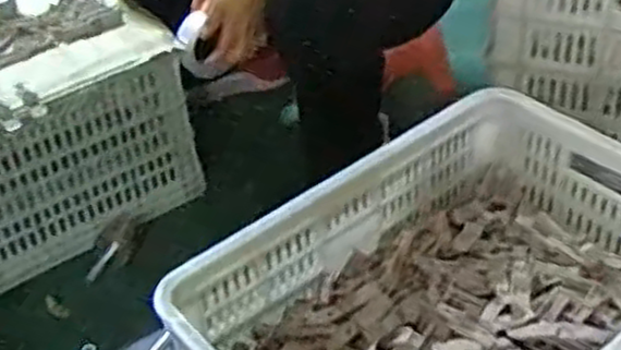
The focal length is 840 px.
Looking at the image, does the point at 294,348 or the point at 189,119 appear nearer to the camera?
the point at 294,348

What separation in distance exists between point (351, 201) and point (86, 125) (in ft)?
1.66

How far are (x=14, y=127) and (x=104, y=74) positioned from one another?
0.15 meters

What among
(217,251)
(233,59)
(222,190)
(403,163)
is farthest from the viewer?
(222,190)

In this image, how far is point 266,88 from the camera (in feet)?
4.66

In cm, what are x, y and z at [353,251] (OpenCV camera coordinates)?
(5.1, 9.1, 101.1)

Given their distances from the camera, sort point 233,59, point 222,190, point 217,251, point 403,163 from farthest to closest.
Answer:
point 222,190, point 233,59, point 403,163, point 217,251

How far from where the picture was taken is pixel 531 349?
95.9 cm

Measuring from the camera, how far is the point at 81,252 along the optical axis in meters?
1.41

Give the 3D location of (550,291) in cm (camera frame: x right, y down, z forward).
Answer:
(28.5, 13.8, 101.7)

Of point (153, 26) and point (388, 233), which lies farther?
point (153, 26)

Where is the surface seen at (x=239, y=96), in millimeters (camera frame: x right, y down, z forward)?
(-121, -133, 1412)

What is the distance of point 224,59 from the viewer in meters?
1.28

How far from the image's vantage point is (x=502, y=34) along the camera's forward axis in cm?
127.6

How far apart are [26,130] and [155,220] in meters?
0.32

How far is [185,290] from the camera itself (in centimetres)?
89.5

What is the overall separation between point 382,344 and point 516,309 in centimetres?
17.4

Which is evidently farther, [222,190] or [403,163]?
[222,190]

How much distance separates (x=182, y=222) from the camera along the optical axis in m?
1.46

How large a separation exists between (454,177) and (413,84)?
1.404ft

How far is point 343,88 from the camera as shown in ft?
4.63

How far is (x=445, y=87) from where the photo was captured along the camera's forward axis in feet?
4.79

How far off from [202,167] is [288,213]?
541mm
